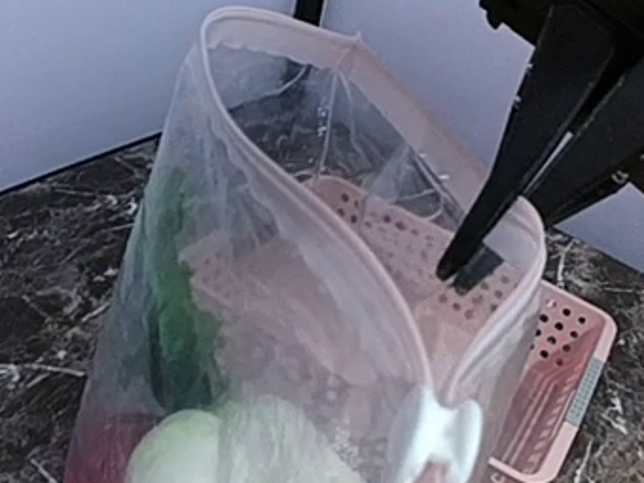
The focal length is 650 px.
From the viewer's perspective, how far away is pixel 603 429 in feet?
1.64

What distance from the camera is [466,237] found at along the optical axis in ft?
0.54

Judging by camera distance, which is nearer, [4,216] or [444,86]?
[4,216]

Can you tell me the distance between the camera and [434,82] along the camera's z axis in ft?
2.90

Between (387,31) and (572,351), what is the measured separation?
1.837 feet

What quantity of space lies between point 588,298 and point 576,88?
1.838ft

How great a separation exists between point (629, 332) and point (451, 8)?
48.1 cm

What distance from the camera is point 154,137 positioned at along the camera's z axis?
0.81 metres

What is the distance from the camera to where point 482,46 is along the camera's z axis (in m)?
0.82

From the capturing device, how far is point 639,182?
0.648ft

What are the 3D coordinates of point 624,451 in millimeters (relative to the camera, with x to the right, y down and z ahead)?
(250, 176, 482)

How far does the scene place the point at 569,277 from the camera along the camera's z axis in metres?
0.69

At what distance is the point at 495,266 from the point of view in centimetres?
16.0

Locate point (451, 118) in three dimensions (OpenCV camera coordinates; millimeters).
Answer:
(182, -172, 890)

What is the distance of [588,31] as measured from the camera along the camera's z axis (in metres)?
0.15

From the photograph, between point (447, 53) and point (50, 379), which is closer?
point (50, 379)

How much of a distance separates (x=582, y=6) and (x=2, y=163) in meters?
0.63

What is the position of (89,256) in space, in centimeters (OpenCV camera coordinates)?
(-21.1, 1.5, 56.8)

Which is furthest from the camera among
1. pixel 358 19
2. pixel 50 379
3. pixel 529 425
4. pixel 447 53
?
pixel 358 19

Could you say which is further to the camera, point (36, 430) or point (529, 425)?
point (529, 425)

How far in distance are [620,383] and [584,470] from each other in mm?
127

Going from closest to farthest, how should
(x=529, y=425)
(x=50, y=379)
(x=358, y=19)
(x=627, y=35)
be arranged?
1. (x=627, y=35)
2. (x=50, y=379)
3. (x=529, y=425)
4. (x=358, y=19)
